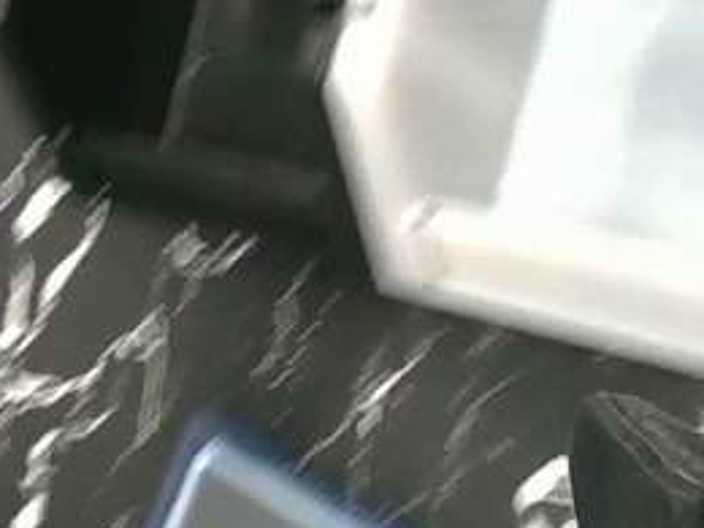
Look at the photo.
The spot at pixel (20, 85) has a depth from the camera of 30.2 centimeters.
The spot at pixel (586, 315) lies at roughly 24.1 centimeters from the camera.
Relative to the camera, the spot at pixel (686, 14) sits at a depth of 27.3 centimeters.
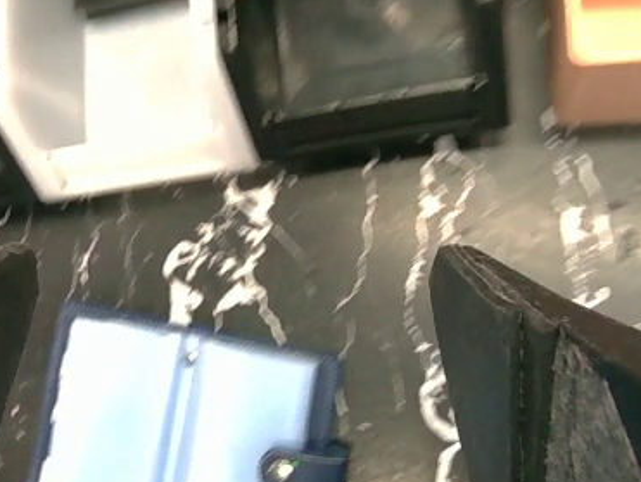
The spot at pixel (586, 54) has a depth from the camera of 25.0 centimeters.
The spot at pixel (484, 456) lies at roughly 12.2 centimeters from the camera.
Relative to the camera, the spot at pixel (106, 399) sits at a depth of 35.5 centimeters.
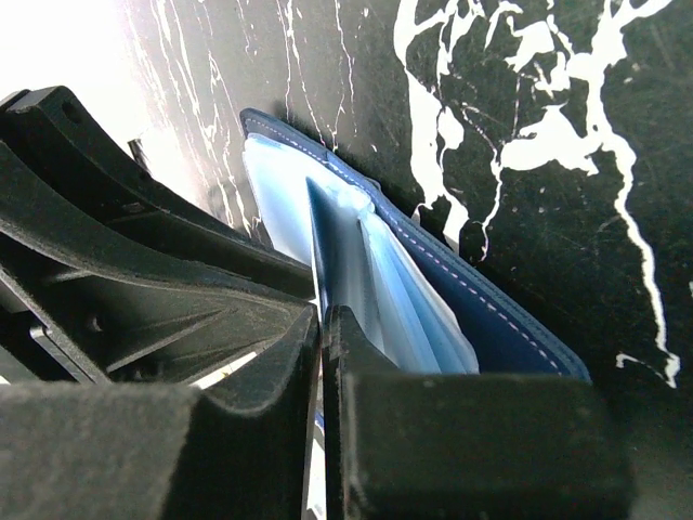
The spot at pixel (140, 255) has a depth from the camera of 13.5 centimeters.
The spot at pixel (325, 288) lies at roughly 13.4 centimeters from the camera.
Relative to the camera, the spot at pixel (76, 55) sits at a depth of 52.7 centimeters.
